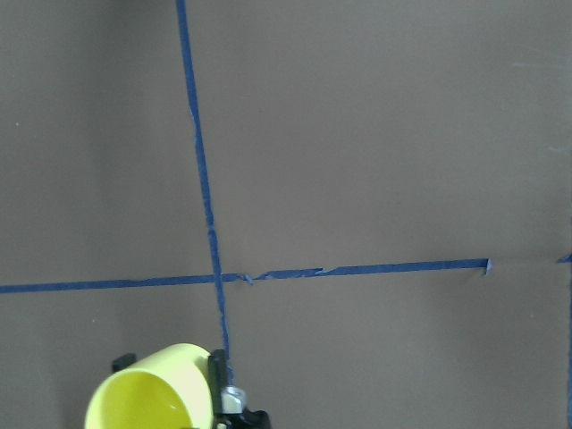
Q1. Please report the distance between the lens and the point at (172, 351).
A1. 29.4 centimetres

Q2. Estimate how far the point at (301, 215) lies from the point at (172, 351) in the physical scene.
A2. 21.8 centimetres

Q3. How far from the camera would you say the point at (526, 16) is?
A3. 40.8 centimetres

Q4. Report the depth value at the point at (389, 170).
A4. 44.7 centimetres

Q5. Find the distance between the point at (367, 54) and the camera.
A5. 42.9 centimetres

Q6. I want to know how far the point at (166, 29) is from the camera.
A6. 44.5 centimetres

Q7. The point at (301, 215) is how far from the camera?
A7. 46.4 centimetres

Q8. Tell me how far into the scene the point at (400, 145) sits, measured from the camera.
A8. 44.1 centimetres

